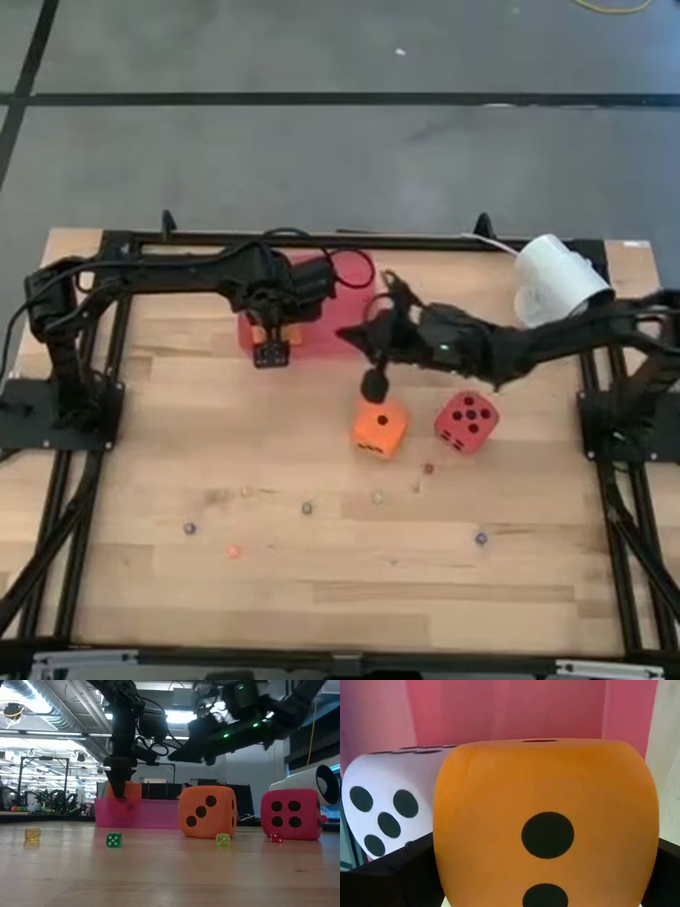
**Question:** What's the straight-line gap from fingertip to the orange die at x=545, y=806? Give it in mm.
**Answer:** 49 mm

